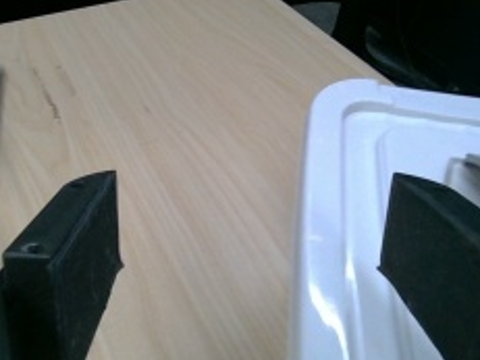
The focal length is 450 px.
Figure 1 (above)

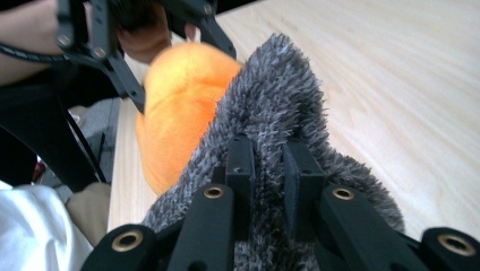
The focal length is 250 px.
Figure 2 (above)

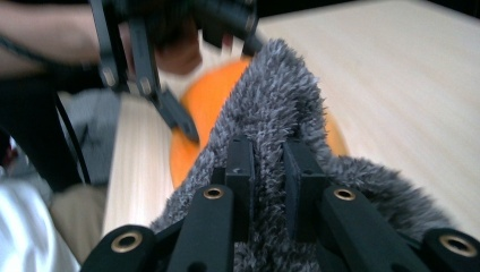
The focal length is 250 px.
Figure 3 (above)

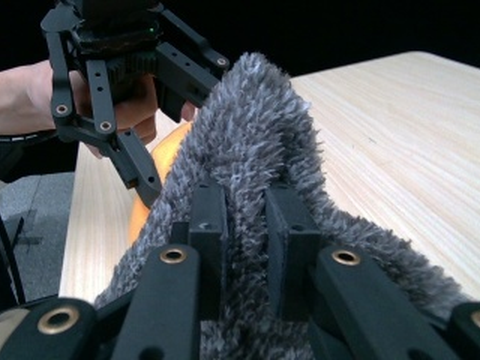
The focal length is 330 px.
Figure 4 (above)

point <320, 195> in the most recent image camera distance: 4.1 inches.
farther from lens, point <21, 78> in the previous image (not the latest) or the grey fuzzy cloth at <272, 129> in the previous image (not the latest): Point <21, 78> in the previous image (not the latest).
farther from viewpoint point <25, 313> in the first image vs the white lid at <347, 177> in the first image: The white lid at <347, 177> in the first image.
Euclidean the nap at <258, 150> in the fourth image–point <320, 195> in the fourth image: 1.0 inches.
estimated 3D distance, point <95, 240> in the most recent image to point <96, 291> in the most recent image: 2.3 inches.
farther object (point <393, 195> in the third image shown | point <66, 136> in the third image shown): Point <66, 136> in the third image shown.
